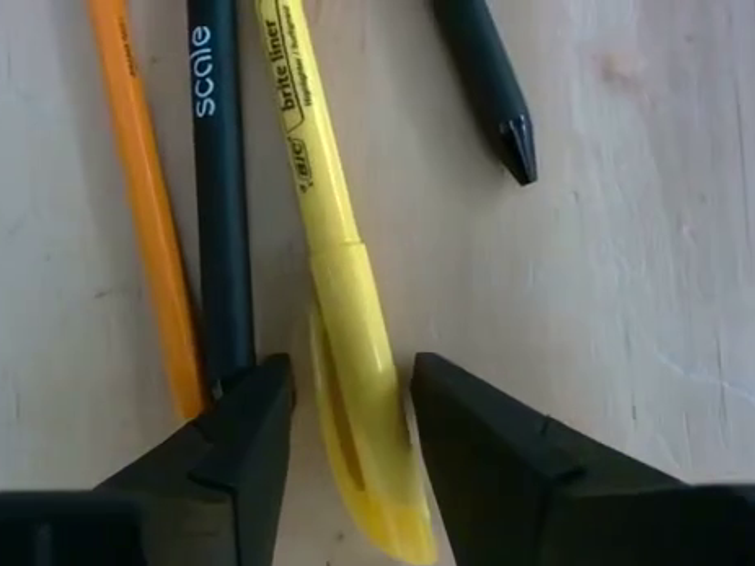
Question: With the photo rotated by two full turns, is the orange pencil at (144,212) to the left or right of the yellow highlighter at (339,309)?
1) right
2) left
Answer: 2

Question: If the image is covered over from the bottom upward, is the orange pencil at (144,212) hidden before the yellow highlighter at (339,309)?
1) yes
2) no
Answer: 2

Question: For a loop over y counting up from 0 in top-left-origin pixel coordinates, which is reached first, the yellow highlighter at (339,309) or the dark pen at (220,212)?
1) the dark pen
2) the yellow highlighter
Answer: 1

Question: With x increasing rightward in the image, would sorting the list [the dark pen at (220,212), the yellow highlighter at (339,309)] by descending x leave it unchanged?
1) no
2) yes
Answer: 1

